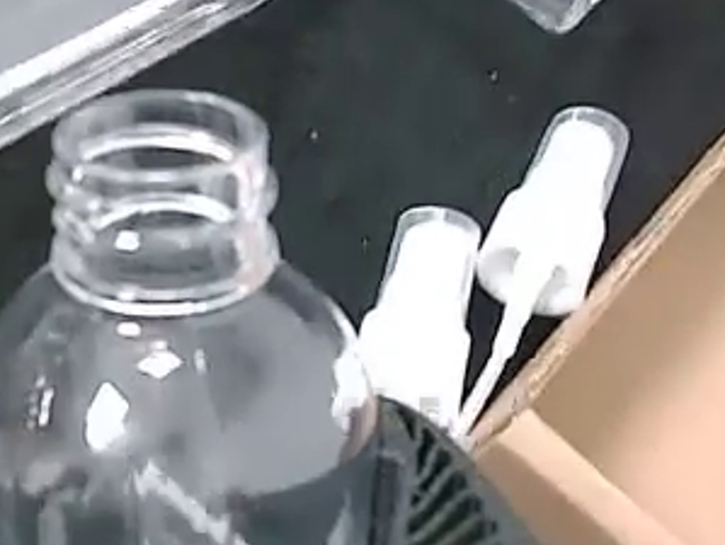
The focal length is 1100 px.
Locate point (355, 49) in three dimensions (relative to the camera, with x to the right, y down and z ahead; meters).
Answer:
(-0.002, -0.050, 0.252)

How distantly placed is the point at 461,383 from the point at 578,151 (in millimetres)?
56

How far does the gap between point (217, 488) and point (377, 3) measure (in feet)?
0.574

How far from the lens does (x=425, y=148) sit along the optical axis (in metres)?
0.246

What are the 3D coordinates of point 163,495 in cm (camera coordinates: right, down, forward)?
(-1.9, 2.1, 10.2)

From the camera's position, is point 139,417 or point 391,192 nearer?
point 139,417

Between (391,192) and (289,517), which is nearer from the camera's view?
(289,517)

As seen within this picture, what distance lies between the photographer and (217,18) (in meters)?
0.238

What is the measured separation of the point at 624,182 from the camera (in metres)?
0.250

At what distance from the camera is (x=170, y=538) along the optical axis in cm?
10.3

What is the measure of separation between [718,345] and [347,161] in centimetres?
8.6

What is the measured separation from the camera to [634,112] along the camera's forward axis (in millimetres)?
258

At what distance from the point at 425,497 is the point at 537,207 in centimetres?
13.1

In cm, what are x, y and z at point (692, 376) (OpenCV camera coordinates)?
(6.7, 2.2, 23.7)

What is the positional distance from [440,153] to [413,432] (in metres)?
0.133

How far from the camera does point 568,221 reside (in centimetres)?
22.9

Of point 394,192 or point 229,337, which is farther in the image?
point 394,192

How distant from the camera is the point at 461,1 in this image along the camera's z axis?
0.855 ft

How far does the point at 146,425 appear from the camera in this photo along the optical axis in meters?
0.102

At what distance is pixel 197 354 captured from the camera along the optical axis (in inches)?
4.06

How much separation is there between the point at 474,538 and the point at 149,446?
0.106 feet
